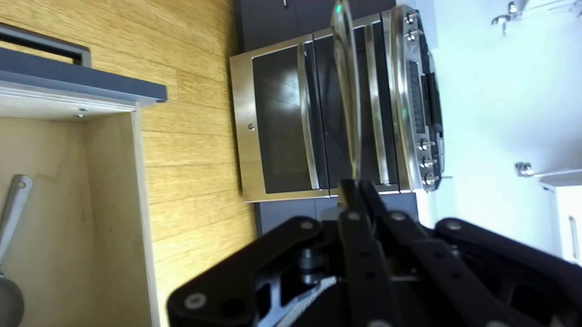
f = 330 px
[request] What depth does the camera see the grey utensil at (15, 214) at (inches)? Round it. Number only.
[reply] 14
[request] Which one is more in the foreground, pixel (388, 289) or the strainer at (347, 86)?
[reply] pixel (388, 289)
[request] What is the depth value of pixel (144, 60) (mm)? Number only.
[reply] 1154
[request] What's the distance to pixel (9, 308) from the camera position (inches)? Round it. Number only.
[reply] 13
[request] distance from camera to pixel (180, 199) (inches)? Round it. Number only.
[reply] 52
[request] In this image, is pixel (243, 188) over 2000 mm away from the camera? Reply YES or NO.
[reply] NO
